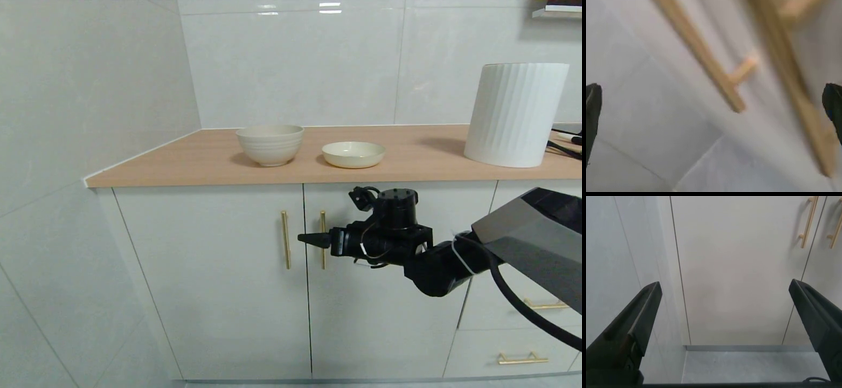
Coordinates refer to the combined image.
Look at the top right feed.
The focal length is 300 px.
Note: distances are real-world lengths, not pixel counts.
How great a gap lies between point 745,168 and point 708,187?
0.396ft

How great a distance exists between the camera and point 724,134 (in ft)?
2.884

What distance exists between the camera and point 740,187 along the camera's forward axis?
2.542 ft

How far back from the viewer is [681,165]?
840 millimetres

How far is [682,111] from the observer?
0.755 meters

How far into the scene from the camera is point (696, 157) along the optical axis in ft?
2.832

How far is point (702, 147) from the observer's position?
2.813ft

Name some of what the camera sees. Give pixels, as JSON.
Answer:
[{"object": "handles", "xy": [685, 26]}]

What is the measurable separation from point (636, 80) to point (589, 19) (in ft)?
0.539

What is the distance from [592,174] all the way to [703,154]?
1.046ft

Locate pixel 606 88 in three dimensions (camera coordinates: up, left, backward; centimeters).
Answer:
(1.5, 22.4, -60.9)

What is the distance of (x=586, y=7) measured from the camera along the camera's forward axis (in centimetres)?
52.0

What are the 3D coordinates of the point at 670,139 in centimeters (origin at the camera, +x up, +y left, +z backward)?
(-11.4, 11.4, -77.4)

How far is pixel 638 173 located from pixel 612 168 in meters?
0.081

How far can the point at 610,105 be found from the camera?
2.068 feet
